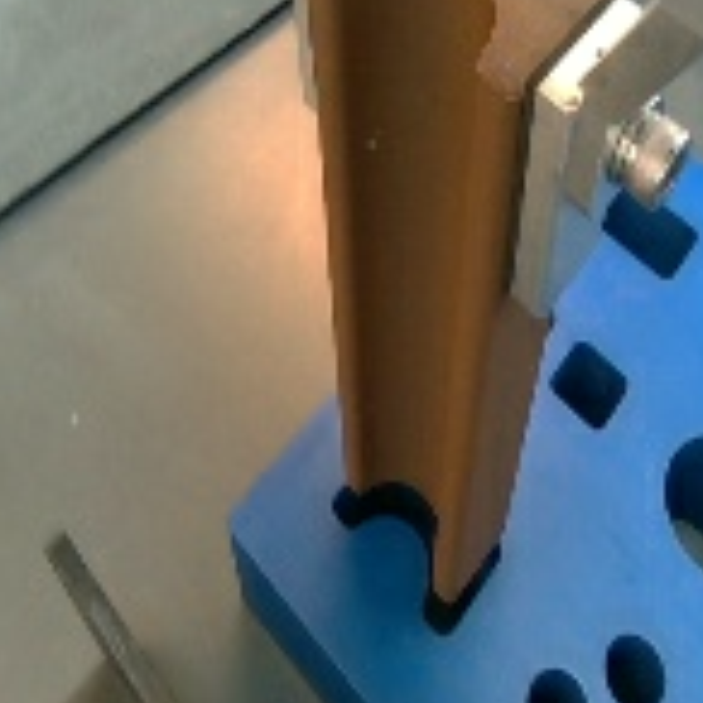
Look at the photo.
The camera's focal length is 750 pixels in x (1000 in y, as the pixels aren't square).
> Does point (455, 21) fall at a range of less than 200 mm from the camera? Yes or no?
yes
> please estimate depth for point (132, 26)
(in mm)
I'd say 399 mm.
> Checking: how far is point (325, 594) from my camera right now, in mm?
Roughly 237 mm.
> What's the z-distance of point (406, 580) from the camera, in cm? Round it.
Somewhere near 24 cm.
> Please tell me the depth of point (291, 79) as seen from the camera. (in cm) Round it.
It's 42 cm away.
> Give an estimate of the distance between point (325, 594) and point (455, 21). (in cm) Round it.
Just about 15 cm.
